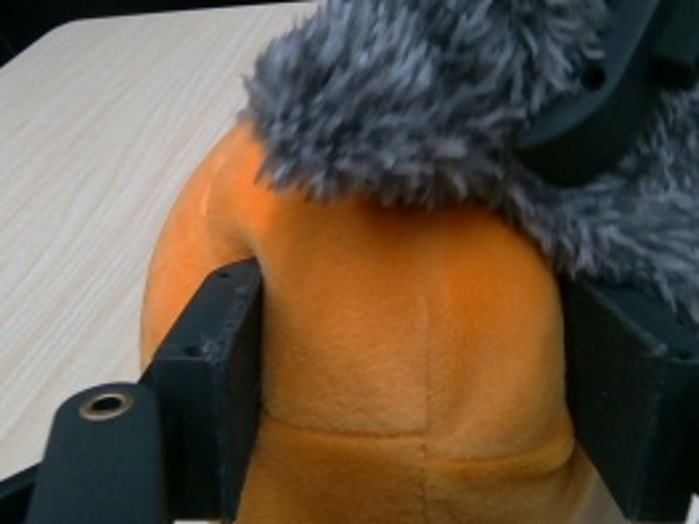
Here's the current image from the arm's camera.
Depth to the orange plush ball at column 393, row 342, please.
a. 4.5 cm
b. 7.5 cm

b

From this vantage point, how far off is point column 284, row 490?
a. 1.8 cm
b. 0.8 cm
c. 8.2 cm
d. 3.8 cm

c

Is point column 578, row 265 more than 3.1 cm from where the picture was taken?
a. Yes
b. No

a

camera to point column 681, row 432 distance pls
a. 6.7 cm
b. 28.0 cm
c. 13.7 cm
d. 3.2 cm

a

